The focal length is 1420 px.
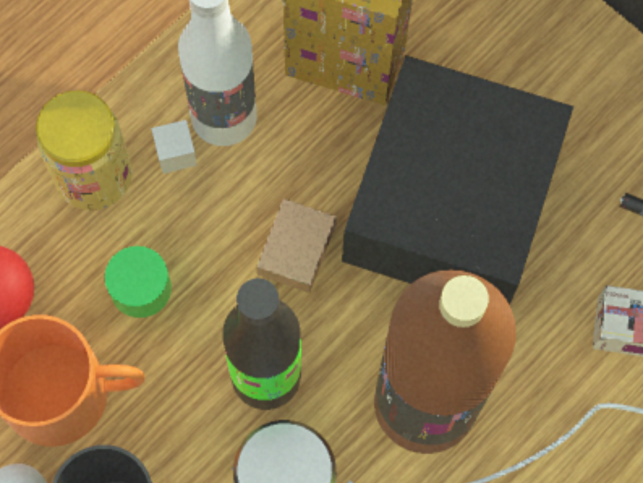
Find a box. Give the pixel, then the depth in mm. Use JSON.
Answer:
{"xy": [297, 245], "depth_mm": 1226}

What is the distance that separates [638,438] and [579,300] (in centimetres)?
12.9

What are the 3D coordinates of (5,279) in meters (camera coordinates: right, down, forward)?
(-0.262, 0.032, 1.172)

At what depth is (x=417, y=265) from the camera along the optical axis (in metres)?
1.189

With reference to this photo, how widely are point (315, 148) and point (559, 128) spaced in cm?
22.2

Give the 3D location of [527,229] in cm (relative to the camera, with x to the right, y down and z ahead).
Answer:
(16.9, -1.0, 117.0)

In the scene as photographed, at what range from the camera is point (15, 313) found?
118.4cm

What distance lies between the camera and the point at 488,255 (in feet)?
3.813

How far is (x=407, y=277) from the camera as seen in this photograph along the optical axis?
122.9 cm

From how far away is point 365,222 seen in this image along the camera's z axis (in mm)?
1170

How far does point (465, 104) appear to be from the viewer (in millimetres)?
1206

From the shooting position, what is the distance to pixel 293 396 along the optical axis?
1208 mm

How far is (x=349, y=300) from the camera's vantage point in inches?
48.69
